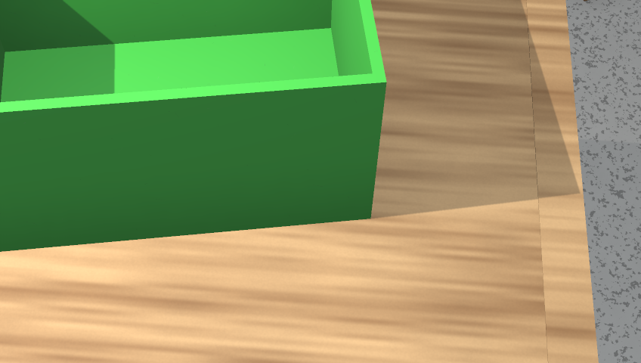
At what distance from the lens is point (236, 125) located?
0.279 meters

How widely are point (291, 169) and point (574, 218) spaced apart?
10.2cm

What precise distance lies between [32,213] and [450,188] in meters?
0.140

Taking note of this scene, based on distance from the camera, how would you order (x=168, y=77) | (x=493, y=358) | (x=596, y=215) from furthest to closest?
(x=596, y=215) → (x=168, y=77) → (x=493, y=358)

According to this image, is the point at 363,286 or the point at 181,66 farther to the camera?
the point at 181,66

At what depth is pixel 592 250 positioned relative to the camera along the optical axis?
57.29 inches

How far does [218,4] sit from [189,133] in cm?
9.3

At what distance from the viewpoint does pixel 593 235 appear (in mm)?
1470

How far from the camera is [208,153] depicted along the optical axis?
289 millimetres

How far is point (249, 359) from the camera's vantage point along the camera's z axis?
0.991 ft

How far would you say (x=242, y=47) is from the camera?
14.51 inches

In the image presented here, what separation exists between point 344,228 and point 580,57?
4.671 ft

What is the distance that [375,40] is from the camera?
0.915 ft

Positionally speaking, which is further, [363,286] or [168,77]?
[168,77]

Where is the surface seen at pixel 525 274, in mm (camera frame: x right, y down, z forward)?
(67, 30, 320)

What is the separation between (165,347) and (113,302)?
2.3 cm

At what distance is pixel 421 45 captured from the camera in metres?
0.375

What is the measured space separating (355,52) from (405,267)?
0.072 meters

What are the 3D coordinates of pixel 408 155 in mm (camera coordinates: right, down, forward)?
(31, -9, 346)

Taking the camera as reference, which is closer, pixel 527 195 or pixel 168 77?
pixel 527 195

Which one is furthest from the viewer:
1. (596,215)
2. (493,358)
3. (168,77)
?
(596,215)

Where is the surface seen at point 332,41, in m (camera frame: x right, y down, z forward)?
(0.005, -0.053, 0.371)

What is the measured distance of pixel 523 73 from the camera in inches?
14.48
